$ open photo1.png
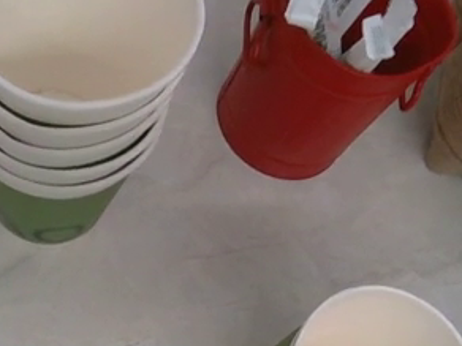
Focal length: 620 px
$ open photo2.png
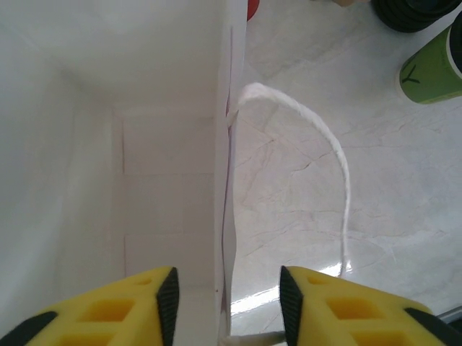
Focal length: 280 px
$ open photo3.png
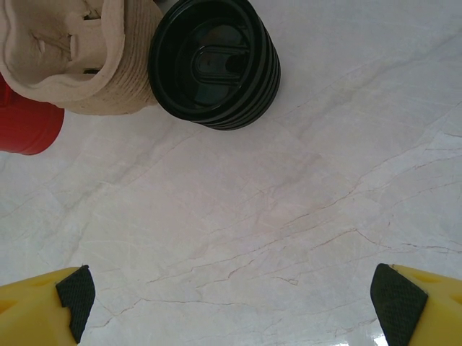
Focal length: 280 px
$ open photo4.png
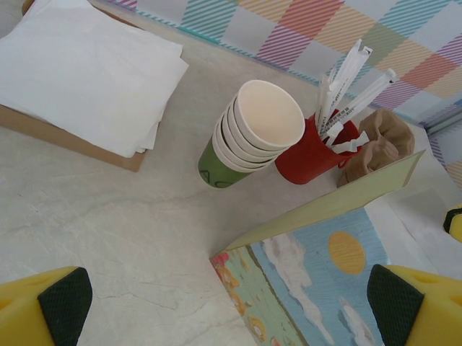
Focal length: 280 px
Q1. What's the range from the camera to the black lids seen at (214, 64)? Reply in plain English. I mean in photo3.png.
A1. Maybe 20.6 cm.

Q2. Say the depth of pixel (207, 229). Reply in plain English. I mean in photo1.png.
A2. Depth: 38.4 cm.

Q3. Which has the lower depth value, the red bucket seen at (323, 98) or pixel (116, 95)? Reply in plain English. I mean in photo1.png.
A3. Pixel (116, 95) is the nearer one.

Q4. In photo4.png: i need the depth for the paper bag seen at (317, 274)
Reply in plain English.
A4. The depth is 22.0 cm.

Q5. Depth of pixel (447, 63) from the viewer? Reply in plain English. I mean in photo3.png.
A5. Somewhere near 21.1 cm.

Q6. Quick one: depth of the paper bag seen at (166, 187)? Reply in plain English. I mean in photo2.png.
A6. About 34.1 cm.

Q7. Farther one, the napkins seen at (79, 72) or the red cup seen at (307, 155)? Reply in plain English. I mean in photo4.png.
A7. The red cup is further.

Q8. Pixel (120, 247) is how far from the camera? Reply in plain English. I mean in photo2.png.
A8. Somewhere near 33.3 cm.

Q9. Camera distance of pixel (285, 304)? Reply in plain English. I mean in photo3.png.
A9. Maybe 23.1 cm.

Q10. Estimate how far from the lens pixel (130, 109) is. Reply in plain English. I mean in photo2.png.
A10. The depth is 33.8 cm.

